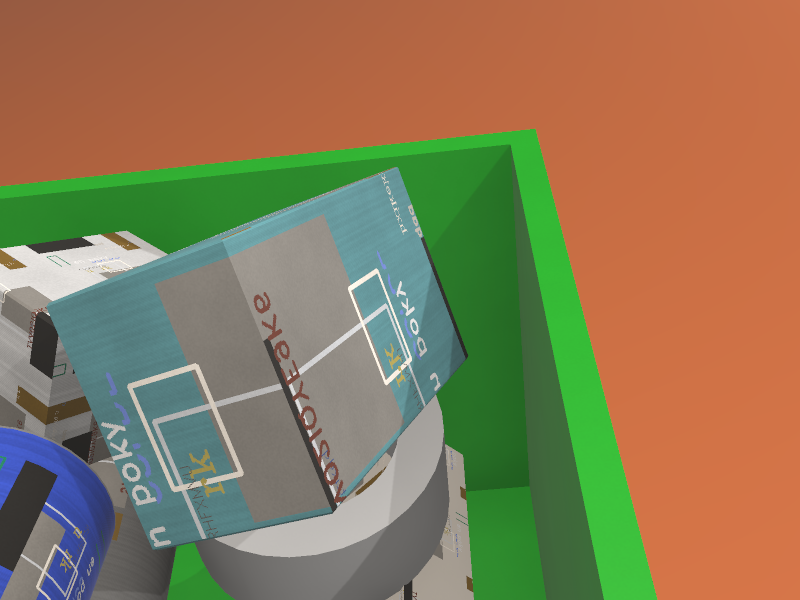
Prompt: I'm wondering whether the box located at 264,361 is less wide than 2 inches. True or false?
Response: false

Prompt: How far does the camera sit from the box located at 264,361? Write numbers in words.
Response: ten inches

